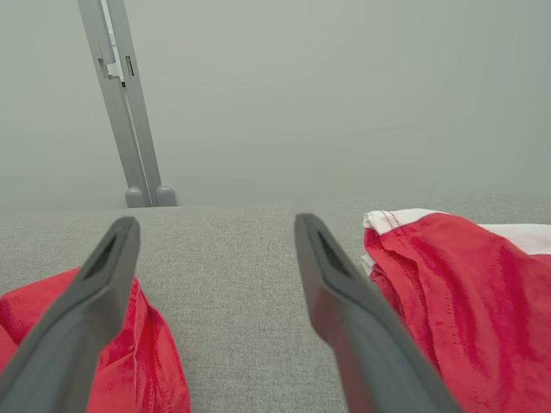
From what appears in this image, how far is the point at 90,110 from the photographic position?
706mm

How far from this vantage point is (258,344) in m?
0.270

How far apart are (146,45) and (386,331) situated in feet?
2.293

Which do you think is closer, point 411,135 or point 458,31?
point 458,31

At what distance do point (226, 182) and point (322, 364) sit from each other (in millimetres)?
571

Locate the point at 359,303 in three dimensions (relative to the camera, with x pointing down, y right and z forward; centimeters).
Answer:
(1.9, 1.6, 8.1)

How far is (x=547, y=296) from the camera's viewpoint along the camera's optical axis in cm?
23.1

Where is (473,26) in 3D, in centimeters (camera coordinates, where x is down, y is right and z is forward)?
(-29.1, 31.6, 67.7)

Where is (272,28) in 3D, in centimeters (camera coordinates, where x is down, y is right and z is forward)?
(-30.0, -0.5, 65.5)

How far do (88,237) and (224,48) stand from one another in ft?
1.394

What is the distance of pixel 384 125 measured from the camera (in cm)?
75.3

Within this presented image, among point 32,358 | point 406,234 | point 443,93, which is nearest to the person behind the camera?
point 32,358

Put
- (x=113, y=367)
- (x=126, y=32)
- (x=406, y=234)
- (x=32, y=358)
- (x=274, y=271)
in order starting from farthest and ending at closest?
(x=126, y=32) → (x=274, y=271) → (x=406, y=234) → (x=113, y=367) → (x=32, y=358)

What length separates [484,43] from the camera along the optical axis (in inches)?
27.19

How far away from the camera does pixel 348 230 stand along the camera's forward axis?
39.7 cm

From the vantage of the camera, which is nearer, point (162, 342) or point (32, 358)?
point (32, 358)

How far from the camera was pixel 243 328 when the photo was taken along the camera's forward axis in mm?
282

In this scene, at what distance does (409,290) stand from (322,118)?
1.758ft

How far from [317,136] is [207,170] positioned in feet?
0.732

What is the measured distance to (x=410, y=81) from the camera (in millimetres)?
715

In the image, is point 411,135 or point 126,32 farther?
point 411,135

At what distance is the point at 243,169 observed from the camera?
0.781 metres

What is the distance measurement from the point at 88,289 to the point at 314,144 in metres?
0.708
